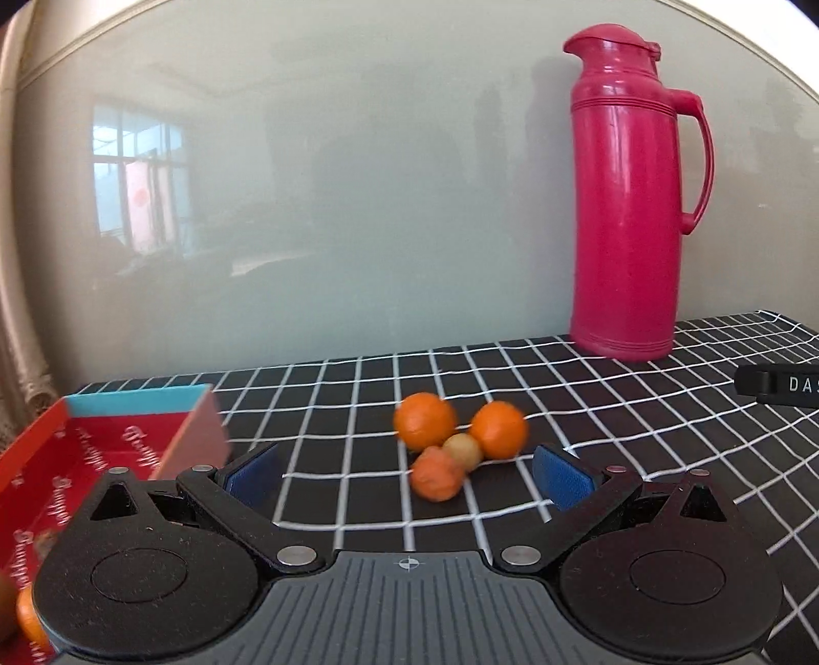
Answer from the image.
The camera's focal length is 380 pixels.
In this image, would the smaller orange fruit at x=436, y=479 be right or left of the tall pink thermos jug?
Left.

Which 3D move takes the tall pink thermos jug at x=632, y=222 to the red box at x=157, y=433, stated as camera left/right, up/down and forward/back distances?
43.5 cm left, then 19.9 cm down, then 7.1 cm back.

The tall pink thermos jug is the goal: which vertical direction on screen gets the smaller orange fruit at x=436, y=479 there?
Up.

